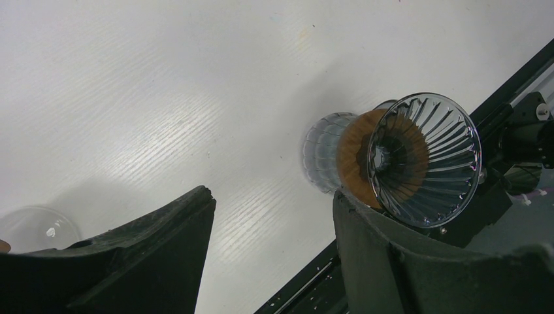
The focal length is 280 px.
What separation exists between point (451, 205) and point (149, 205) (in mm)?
313

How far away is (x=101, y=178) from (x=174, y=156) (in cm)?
8.2

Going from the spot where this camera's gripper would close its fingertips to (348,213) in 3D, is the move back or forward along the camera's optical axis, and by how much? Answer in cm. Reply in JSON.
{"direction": "back", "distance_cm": 3.6}

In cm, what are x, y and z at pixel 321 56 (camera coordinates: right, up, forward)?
(5.4, 13.7, 37.4)

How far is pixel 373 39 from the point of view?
0.392 meters

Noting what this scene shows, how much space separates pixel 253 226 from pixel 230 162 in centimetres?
8.6

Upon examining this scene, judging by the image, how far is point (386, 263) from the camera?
0.071m

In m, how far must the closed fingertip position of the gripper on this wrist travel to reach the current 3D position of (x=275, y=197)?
0.218

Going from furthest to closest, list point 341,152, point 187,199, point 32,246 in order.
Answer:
1. point 32,246
2. point 341,152
3. point 187,199

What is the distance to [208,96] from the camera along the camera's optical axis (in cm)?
34.1

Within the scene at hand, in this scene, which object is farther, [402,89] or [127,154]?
[402,89]

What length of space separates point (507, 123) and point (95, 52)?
585mm

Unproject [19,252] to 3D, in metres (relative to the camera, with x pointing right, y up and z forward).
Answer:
(-0.276, -0.097, 0.296)

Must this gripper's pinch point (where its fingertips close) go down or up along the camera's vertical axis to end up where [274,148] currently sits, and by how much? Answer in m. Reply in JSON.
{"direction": "up", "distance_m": 0.031}

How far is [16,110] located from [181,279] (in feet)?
1.050

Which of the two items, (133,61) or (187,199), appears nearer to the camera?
(187,199)

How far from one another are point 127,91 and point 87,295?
0.312 metres

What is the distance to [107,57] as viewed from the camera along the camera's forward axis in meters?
0.312

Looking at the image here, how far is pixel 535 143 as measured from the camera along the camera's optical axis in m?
0.387

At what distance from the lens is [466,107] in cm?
43.8

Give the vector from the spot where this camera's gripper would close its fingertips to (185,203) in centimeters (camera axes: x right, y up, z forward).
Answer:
(-3.4, -0.1, -3.5)

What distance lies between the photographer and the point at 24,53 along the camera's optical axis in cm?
29.3

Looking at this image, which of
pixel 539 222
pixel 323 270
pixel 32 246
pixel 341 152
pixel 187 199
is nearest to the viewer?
pixel 187 199

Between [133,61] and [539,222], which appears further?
[539,222]

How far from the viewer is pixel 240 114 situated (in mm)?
351

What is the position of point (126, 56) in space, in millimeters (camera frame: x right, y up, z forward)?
(-174, 117, 317)

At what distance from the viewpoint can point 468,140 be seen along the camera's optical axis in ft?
0.797
